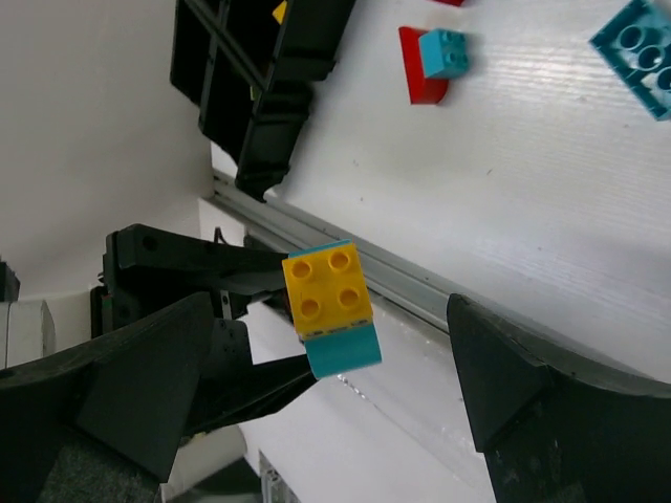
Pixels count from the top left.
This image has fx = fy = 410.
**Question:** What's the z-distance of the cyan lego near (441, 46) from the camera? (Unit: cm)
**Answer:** 31.1cm

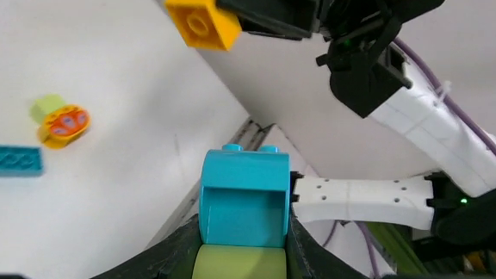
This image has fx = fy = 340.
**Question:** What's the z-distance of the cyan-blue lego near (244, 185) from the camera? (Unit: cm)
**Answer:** 12.1cm

